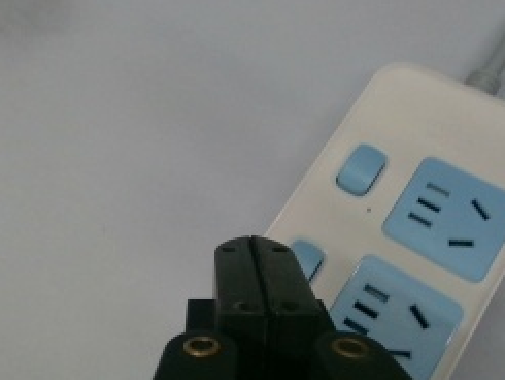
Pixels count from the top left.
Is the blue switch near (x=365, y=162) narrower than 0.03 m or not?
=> yes
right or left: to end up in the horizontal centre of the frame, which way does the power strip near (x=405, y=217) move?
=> left
